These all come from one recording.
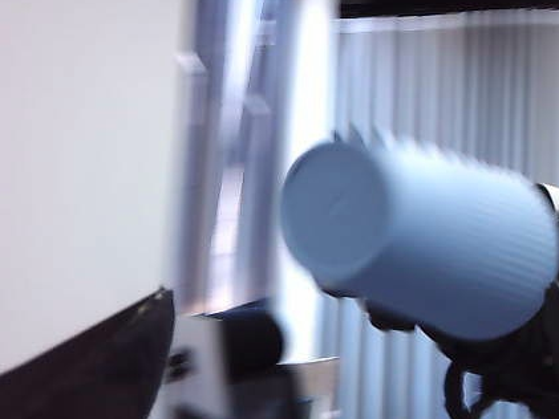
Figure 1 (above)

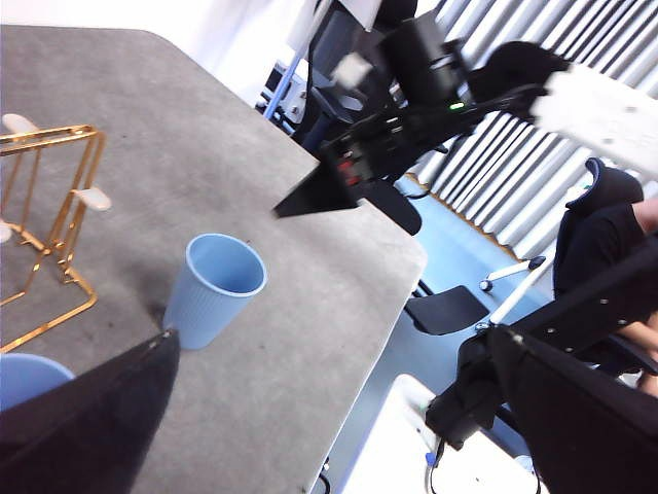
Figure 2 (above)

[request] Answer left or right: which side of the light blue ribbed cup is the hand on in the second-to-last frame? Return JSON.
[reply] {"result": "left"}
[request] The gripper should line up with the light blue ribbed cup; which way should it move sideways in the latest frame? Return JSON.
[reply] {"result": "left"}
